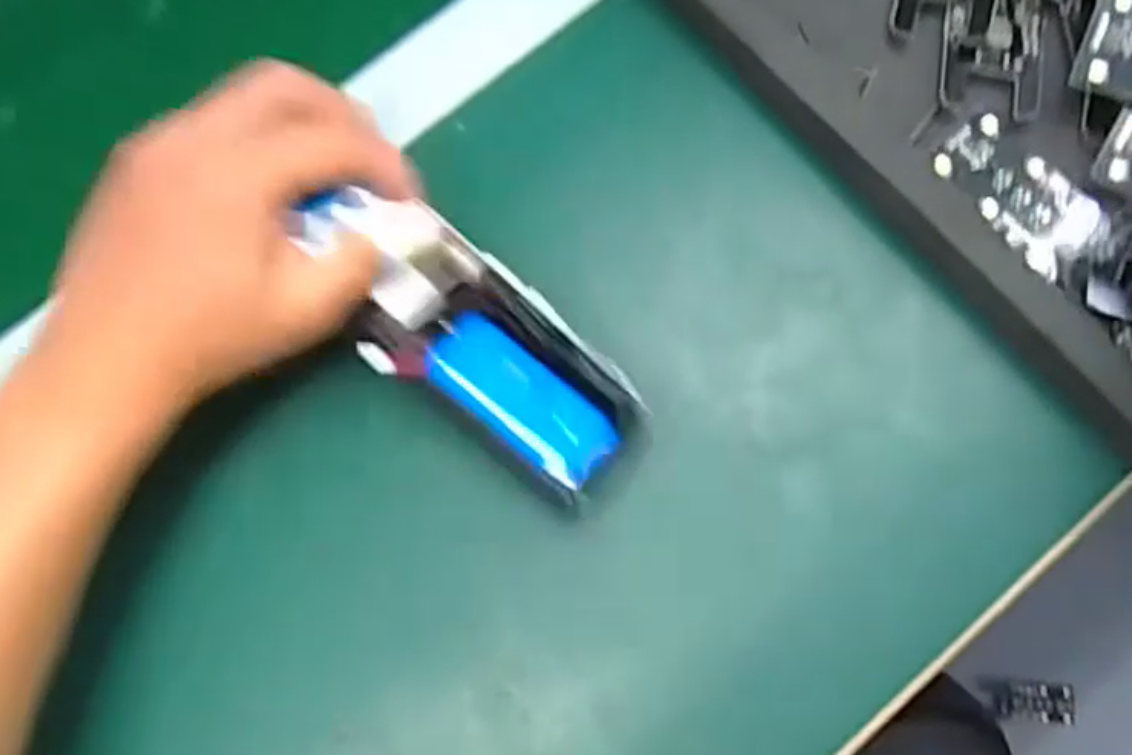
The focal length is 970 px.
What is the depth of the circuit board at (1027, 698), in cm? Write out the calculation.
Edge pixels: (979, 688), (1075, 694)
Physical span ≈ 10.3 cm
Span in pixels = sqrt((1075 - 979)^2 + (694 - 688)^2) = 96 px
Depth = focal length * physical span / span in pixels = 970 * 10.3 / 96 = 104.1 cm
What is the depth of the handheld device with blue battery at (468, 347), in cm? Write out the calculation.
Edge pixels: (297, 204), (620, 458)
Physical span ≈ 15.0 cm
Span in pixels = sqrt((620 - 297)^2 + (458 - 204)^2) = 411 px
Depth = focal length * physical span / span in pixels = 970 * 15.0 / 411 = 35.4 cm
